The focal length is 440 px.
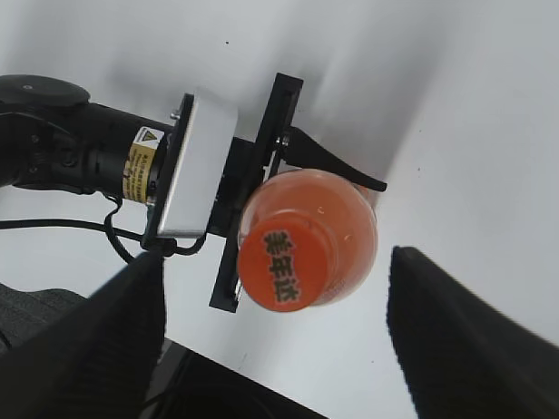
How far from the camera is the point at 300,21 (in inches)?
14.30

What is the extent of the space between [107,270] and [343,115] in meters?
0.257

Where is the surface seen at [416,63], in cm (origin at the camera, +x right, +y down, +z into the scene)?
(10.9, -11.5, 34.8)

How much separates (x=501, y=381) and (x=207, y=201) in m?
0.172

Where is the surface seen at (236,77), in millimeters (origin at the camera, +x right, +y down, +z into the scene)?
(-37, -114, 379)

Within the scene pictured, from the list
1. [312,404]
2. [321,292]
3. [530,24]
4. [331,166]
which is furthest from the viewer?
[312,404]

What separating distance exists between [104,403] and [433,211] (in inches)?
12.45

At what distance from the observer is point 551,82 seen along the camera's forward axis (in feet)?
1.085

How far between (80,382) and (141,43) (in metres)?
0.374

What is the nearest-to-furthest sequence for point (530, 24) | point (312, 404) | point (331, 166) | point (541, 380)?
point (541, 380), point (331, 166), point (530, 24), point (312, 404)

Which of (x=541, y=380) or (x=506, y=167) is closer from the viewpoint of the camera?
(x=541, y=380)

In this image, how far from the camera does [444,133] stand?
0.350m

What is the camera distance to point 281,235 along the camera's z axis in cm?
14.1

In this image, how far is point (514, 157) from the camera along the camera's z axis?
13.44 inches

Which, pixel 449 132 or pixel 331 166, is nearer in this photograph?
pixel 331 166

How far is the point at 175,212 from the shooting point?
8.57 inches

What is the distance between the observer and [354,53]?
35.7 cm

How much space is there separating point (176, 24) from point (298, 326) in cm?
28.2

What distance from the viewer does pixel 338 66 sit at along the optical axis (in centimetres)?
36.1

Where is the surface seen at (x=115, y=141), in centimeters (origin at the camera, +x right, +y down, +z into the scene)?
(-10.3, -4.3, 28.1)

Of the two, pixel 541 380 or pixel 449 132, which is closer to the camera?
pixel 541 380

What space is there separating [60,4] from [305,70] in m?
0.235

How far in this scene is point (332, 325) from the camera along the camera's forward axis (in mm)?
384
